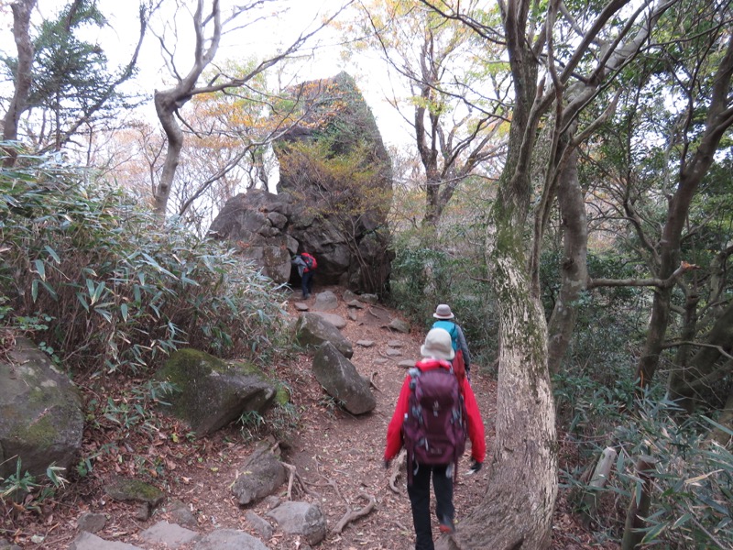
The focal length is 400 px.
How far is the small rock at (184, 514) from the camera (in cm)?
302.1
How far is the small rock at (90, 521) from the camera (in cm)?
264.5
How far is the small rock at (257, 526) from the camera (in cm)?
311.1
